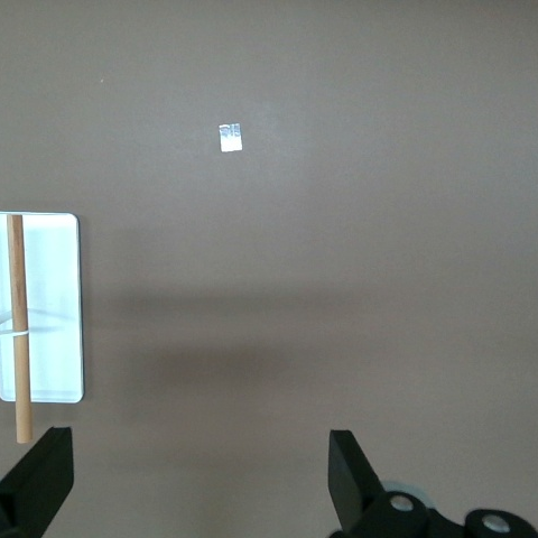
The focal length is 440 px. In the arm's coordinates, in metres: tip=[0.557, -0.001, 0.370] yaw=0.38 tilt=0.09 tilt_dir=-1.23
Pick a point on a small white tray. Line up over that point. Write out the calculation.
Small white tray: at (50, 232)
Spot straight below the gripper: (222, 269)
Error right in the image ≈ -0.207 m
Error up in the image ≈ 0.049 m
Image right, in the arm's axes = (cos(yaw), sin(yaw)) = (cos(0.38), sin(0.38)) = (0.929, 0.371)
Image up, in the arm's axes = (-sin(yaw), cos(yaw)) = (-0.371, 0.929)
Move = error right · image right + error up · image up = -0.207 · (0.929, 0.371) + 0.049 · (-0.371, 0.929) = (-0.210, -0.031) m
Goal = tip + move = (0.557, -0.001) + (-0.210, -0.031) = (0.347, -0.032) m
Distance to move = √((-0.210)² + (-0.031)²) = 0.212 m
Lined up already (within 0.02 m)? 0.212 ≥ 0.02, so no
